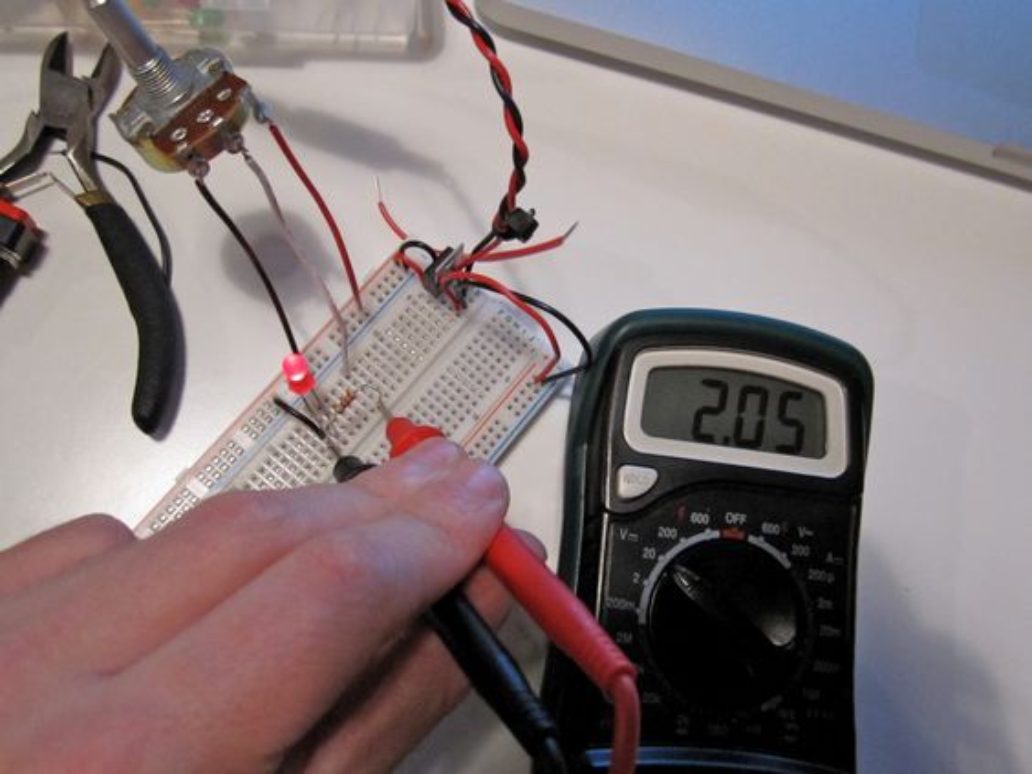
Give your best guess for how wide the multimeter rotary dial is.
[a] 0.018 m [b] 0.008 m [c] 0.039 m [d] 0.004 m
[c]
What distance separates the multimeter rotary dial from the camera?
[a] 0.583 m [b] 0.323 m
[b]
